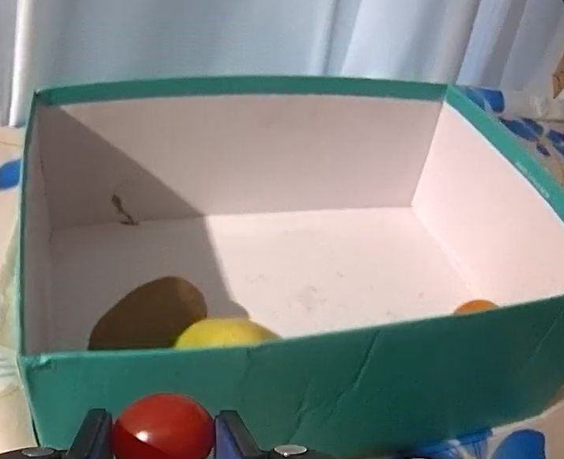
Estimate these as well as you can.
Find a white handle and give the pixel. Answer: Not in this picture
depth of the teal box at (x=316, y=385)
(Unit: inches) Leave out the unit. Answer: 8.7
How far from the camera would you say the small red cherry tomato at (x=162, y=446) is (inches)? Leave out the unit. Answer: 4.9
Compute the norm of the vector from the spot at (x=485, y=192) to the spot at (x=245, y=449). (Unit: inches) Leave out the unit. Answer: 12.7
